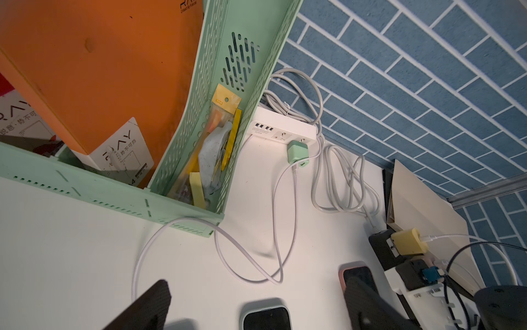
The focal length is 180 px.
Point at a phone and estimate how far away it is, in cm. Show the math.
Pixel: (266, 319)
Opposite edges: (241, 317), (289, 317)
Span in the image = 289 - 241 = 48 px
Physical span ≈ 7.0 cm
Depth = focal length × physical span / span in the image = 180 × 7.0 / 48 = 26.2 cm
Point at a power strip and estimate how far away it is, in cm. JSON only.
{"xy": [273, 126], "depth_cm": 36.9}
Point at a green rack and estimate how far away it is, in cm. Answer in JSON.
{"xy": [247, 26], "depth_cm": 28.1}
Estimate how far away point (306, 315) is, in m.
0.284
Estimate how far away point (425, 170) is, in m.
0.589
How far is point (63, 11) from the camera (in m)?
0.122
